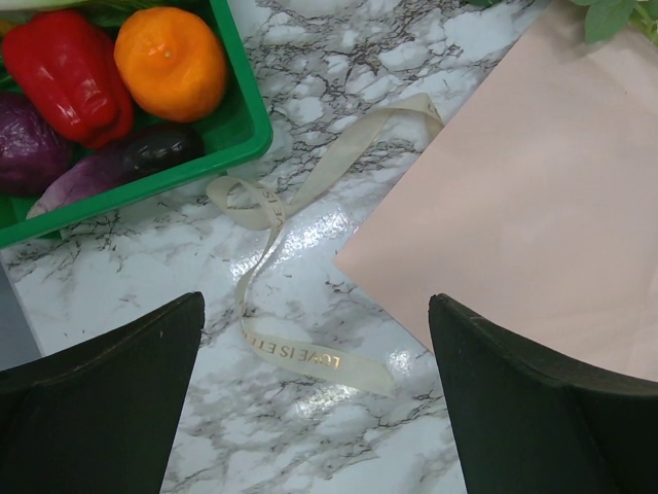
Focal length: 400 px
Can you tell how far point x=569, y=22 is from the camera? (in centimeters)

roughly 32.9cm

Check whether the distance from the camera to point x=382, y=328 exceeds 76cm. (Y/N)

N

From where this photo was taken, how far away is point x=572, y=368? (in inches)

roughly 3.1in

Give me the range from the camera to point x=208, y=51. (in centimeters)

roughly 28.4cm

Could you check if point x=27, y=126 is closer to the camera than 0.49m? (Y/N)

Y

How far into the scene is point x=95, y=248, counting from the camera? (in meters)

roughly 0.341m

